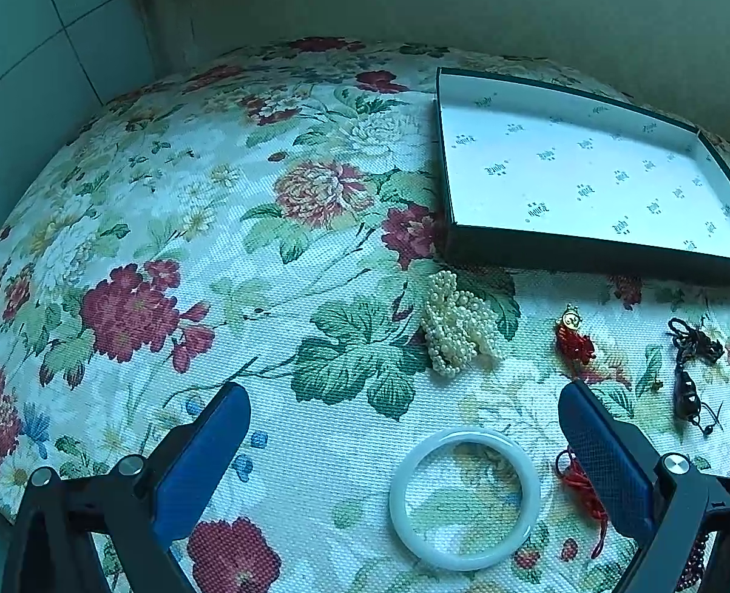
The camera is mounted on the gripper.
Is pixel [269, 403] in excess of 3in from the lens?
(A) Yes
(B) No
(A) Yes
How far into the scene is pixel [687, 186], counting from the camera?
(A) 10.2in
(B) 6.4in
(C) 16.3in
(A) 10.2in
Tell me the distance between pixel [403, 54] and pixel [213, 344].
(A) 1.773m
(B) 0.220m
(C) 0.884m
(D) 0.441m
(D) 0.441m
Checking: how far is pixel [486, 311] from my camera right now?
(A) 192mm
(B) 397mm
(A) 192mm
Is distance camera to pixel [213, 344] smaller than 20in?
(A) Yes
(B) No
(A) Yes
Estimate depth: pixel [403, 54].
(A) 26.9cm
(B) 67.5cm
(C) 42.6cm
(C) 42.6cm
